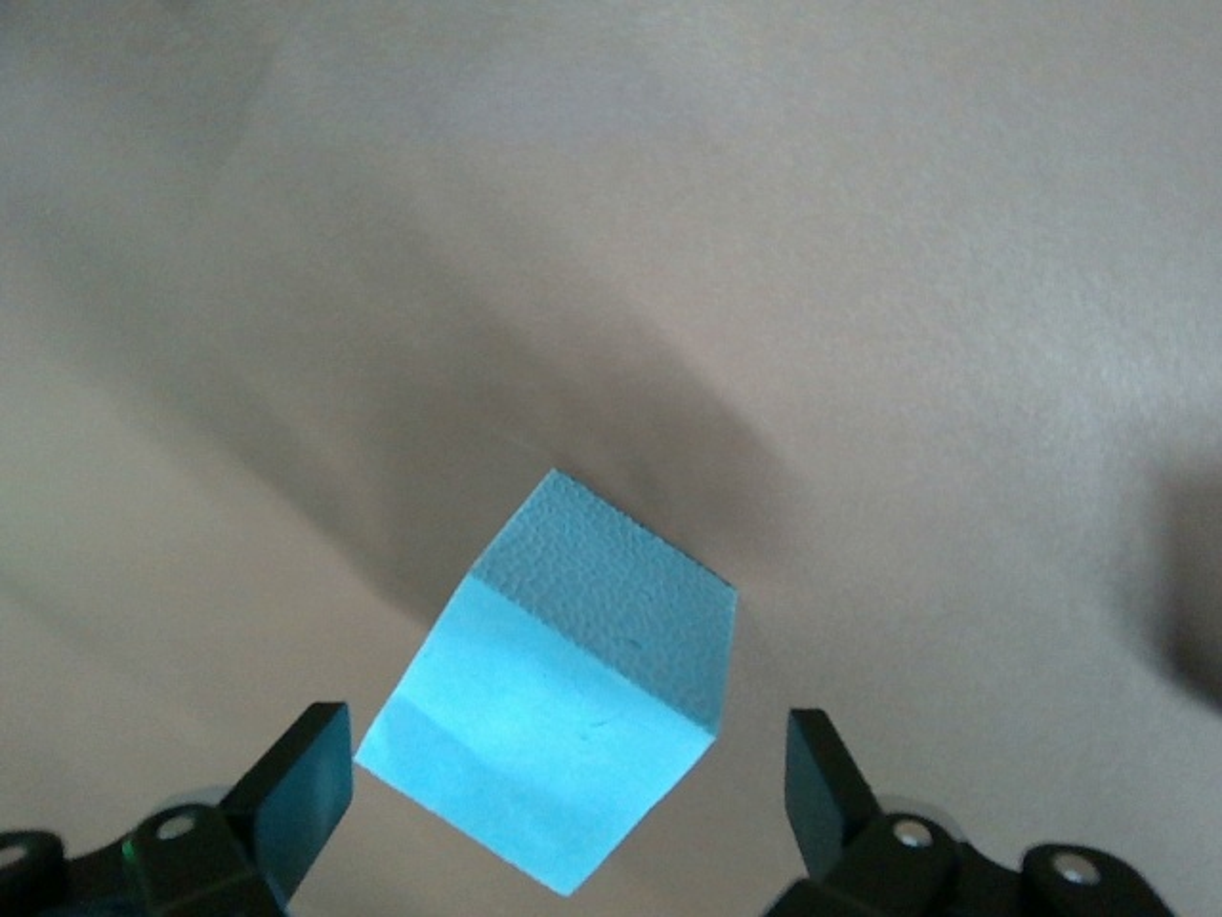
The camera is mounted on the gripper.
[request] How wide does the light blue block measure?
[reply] 2.2 inches.
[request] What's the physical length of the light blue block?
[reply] 3.2 inches.
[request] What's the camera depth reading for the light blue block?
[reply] 5.7 inches.
